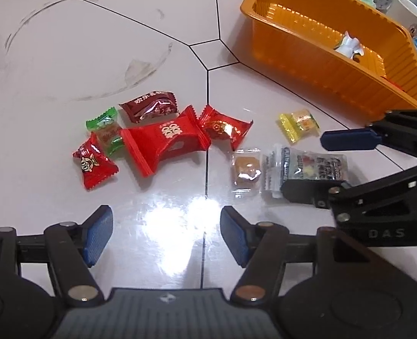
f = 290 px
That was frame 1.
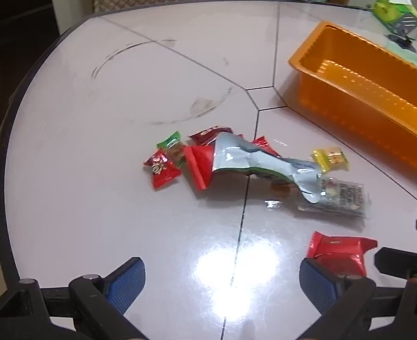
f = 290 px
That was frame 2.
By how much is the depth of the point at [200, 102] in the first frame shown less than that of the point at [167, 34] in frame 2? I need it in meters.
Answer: 0.216 meters
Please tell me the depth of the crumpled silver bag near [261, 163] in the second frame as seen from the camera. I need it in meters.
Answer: 0.279 meters
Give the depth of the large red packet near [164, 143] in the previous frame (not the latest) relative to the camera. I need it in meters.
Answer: 0.216 meters
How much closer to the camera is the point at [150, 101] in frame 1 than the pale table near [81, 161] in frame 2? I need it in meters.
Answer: 0.070 meters
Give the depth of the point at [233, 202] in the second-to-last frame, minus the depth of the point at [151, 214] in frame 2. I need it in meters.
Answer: -0.048 meters
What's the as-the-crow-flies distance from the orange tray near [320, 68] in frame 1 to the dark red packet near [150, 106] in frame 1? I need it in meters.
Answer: 0.197 meters
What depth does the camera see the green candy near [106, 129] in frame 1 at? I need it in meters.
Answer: 0.226 meters
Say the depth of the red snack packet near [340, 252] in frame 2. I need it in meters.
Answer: 0.232 meters
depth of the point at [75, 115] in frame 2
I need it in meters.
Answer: 0.363 meters
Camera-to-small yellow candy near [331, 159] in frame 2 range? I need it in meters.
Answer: 0.327 meters
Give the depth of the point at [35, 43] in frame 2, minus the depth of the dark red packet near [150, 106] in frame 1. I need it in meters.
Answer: 1.540 meters
